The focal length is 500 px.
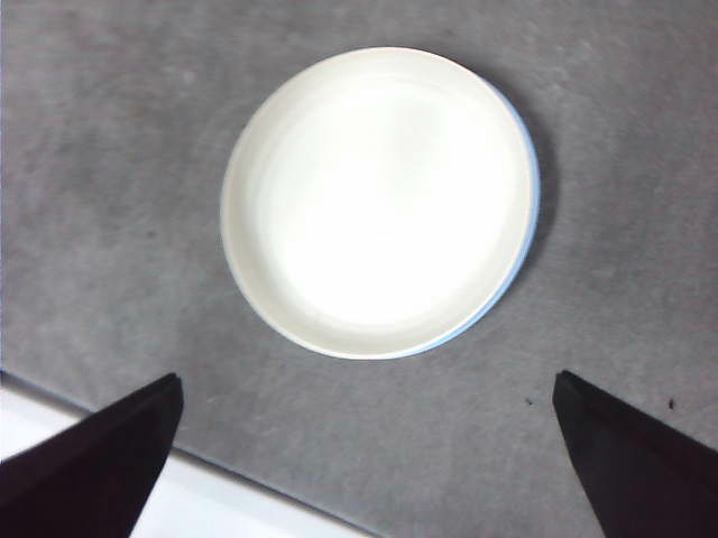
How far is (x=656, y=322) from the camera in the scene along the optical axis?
28.6 centimetres

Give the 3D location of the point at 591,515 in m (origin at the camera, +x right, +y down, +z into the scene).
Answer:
(0.125, 0.139, 0.284)

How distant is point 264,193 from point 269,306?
86mm

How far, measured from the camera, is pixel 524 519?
0.297 metres

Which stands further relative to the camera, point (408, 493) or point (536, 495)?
point (408, 493)

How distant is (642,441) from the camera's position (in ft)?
0.289

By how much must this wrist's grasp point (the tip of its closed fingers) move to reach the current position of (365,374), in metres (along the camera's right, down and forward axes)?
(-0.003, 0.044, 0.220)

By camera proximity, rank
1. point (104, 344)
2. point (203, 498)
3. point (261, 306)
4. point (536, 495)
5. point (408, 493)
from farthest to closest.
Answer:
point (104, 344) → point (203, 498) → point (261, 306) → point (408, 493) → point (536, 495)

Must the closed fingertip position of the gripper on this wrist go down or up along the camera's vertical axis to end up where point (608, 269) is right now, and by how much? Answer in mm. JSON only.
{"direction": "up", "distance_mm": 28}

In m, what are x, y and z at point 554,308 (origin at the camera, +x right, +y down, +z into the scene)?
(0.113, 0.025, 0.306)

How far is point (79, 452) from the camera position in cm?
8.6

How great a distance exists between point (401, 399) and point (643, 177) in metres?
0.200

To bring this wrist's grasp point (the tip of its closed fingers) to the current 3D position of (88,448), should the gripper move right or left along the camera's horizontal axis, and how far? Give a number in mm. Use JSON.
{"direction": "left", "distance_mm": 49}

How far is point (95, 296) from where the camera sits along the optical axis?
1.427 ft

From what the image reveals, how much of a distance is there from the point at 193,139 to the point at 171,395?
1.126ft

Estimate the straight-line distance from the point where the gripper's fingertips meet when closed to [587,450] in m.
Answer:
0.049

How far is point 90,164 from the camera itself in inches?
17.98

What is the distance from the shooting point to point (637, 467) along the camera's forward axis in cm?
9.0

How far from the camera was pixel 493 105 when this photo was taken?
31.1 cm

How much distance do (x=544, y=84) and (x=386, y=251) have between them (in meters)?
0.148

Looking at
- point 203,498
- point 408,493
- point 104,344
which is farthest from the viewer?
point 104,344

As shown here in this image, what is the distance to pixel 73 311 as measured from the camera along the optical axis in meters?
0.442

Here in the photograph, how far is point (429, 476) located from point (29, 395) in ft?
1.206

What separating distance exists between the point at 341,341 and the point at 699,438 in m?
0.208

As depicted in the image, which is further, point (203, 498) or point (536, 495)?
point (203, 498)

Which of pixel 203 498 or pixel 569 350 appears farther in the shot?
pixel 203 498

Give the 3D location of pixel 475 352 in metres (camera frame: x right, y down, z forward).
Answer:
(0.068, 0.054, 0.319)
